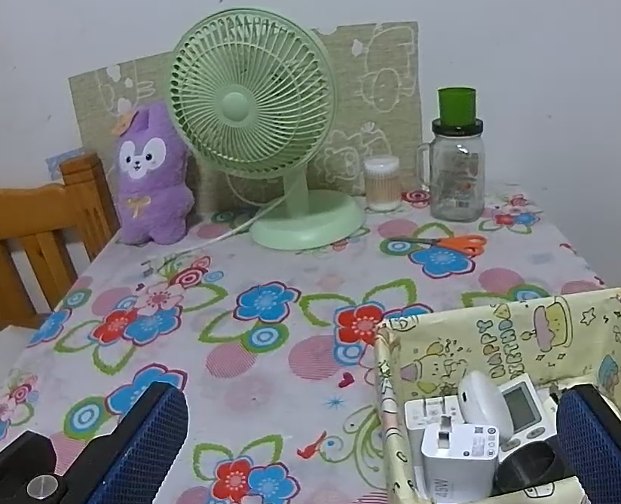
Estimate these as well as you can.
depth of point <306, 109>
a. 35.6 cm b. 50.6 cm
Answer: b
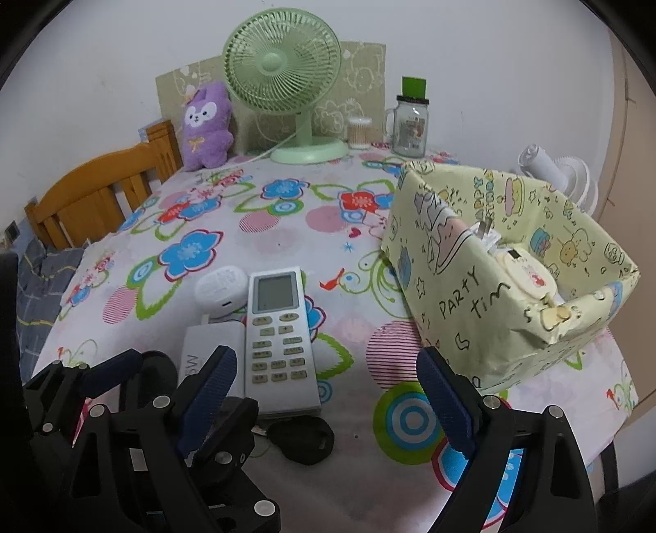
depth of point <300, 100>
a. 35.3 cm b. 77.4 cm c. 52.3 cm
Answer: a
